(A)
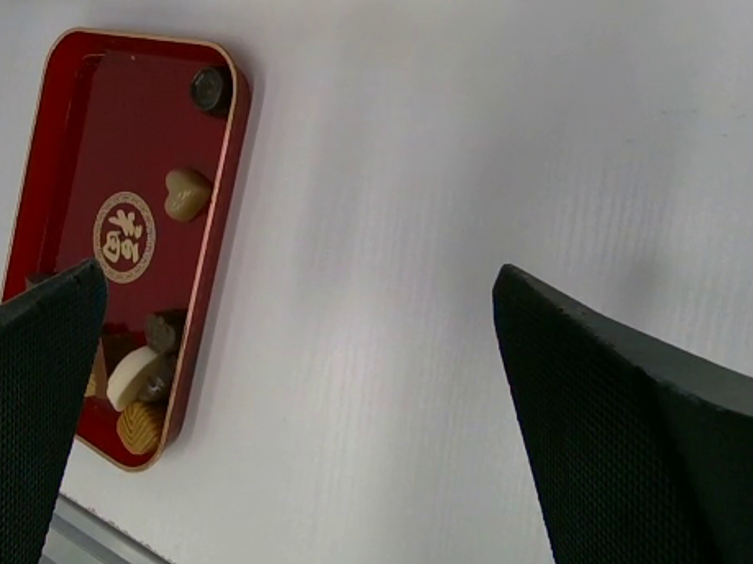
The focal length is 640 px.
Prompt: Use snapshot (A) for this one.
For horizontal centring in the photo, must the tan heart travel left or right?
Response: Right

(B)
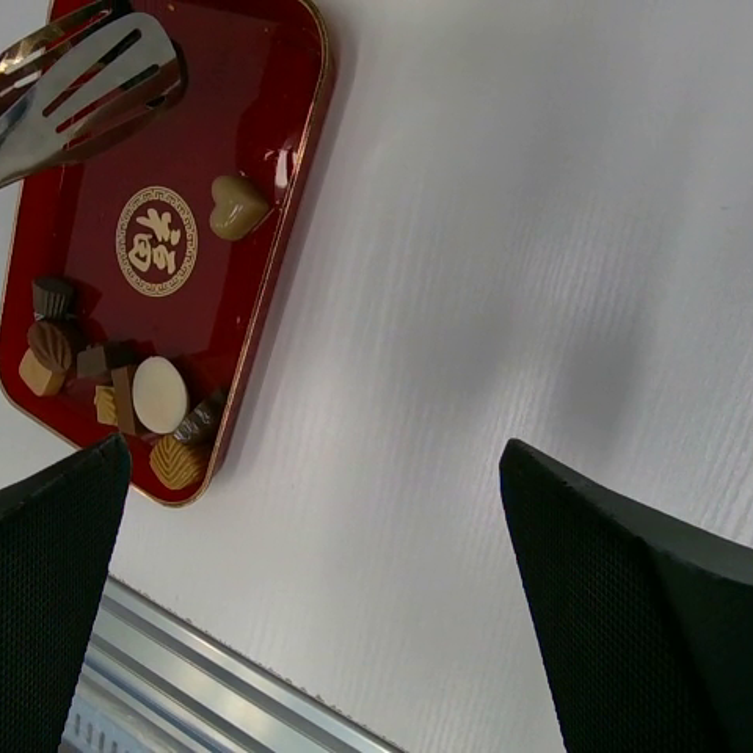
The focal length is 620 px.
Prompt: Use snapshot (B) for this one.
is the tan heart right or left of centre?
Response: Left

